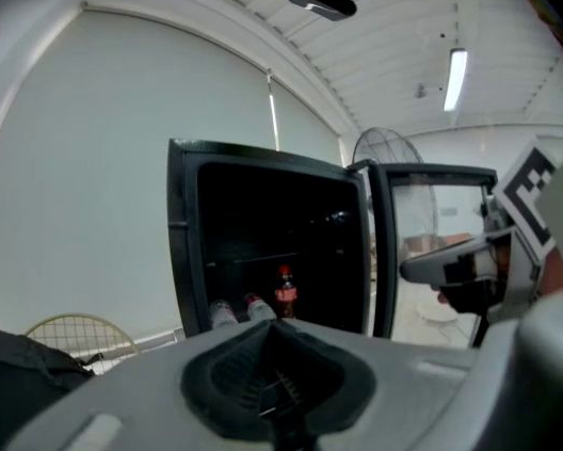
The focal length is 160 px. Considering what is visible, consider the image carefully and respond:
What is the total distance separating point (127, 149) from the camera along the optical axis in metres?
0.520

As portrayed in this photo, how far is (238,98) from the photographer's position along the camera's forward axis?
1051 mm

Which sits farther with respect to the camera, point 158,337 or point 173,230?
point 158,337

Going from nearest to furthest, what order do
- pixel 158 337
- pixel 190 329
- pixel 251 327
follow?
pixel 251 327 < pixel 190 329 < pixel 158 337

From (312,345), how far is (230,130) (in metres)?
1.214

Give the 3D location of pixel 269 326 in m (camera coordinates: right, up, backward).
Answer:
(-0.007, -0.066, -0.092)

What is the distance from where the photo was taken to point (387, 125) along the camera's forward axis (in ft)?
8.643

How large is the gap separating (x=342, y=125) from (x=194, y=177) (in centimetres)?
307.8

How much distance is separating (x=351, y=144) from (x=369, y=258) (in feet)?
9.933

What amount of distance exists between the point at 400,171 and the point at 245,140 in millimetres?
1056

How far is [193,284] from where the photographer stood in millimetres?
169

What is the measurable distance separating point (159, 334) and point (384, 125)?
13.724 feet

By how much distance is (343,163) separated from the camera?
2.610 m

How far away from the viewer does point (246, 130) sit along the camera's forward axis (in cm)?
109.5

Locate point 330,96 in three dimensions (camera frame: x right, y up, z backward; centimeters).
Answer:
(71.3, 183.3, -194.6)

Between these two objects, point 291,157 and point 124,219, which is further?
point 124,219

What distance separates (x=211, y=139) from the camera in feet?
2.861

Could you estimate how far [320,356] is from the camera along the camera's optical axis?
5.9cm

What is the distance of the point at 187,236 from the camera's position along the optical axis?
0.171 m

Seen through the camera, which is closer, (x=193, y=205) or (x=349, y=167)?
(x=193, y=205)

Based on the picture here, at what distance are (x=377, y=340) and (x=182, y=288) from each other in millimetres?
196

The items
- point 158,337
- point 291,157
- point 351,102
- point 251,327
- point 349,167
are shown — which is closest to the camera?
point 251,327

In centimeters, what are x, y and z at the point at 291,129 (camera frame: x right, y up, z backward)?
(11.6, 98.6, -153.9)
